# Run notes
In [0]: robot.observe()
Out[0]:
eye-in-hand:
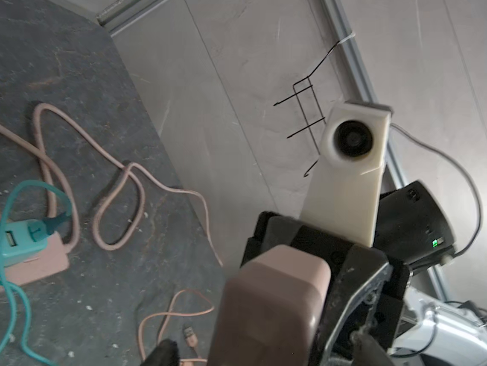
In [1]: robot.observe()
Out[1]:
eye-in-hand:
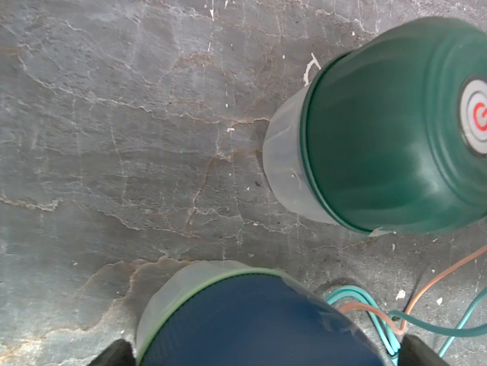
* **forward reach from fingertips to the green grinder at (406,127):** 3.6 centimetres
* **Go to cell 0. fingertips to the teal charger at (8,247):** 23.2 centimetres
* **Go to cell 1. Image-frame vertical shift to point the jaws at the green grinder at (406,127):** Up
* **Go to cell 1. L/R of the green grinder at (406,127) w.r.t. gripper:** Right
